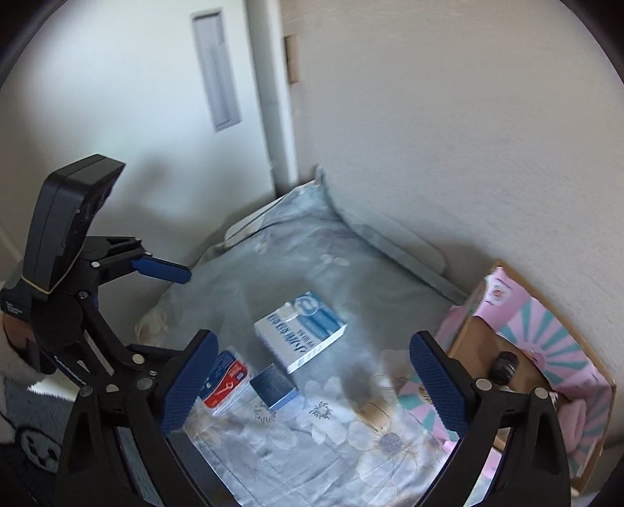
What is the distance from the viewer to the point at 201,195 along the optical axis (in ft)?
1.124

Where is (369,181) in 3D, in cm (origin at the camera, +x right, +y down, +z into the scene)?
(8.6, -12.7, 33.7)

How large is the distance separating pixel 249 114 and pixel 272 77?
0.234ft

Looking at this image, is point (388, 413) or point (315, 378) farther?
point (315, 378)

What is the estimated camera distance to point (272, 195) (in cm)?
45.0

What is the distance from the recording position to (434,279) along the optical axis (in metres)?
0.316

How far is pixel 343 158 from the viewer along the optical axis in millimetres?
349

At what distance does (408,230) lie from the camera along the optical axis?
33.4 cm

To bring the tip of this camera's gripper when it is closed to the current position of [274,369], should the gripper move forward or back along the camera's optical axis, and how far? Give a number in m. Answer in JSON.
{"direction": "forward", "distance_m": 0.103}

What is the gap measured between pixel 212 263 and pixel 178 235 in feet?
0.245

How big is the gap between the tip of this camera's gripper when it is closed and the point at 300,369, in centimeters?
16.1

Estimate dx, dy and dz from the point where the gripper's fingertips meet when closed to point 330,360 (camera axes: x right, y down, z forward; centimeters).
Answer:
(2.1, 7.6, 14.0)

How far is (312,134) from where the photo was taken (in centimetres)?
36.5

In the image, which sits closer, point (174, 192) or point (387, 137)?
point (387, 137)

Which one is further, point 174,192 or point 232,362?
point 174,192

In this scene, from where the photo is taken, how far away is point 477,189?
21.2 centimetres

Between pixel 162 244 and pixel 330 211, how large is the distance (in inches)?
11.70

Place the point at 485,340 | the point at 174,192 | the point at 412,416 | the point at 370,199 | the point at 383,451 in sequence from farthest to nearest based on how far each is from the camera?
1. the point at 370,199
2. the point at 174,192
3. the point at 485,340
4. the point at 412,416
5. the point at 383,451

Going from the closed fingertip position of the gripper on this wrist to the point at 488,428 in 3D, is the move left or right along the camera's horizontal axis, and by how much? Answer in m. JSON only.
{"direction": "right", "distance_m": 0.050}

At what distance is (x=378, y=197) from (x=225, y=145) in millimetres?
250

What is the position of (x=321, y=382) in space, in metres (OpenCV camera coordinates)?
(0.011, 0.134, 0.255)

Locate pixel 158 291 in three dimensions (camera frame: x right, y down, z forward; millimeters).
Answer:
(-266, 44, 354)

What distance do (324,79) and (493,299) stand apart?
1.237ft

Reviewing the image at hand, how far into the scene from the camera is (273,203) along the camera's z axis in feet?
1.295

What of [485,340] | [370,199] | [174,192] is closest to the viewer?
[485,340]

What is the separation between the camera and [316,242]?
0.386 meters

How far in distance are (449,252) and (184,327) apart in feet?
1.274
